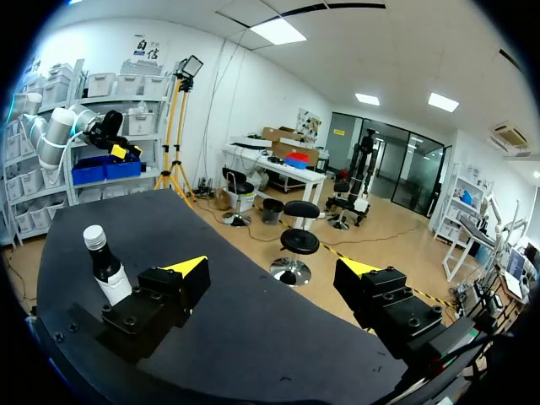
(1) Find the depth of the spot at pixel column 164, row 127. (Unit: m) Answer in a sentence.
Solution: In camera coordinates, the spot at pixel column 164, row 127 has a depth of 1.52 metres.
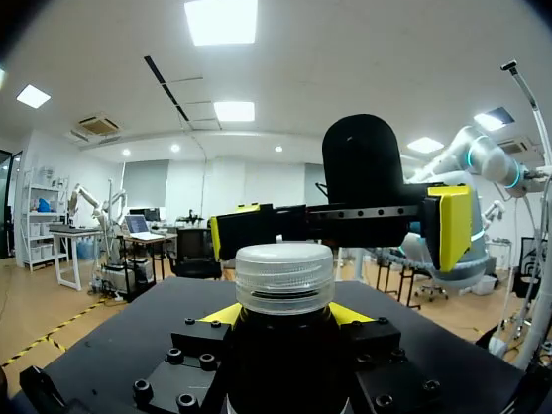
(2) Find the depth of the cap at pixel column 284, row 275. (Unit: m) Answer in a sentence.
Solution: In camera coordinates, the cap at pixel column 284, row 275 has a depth of 0.08 metres.
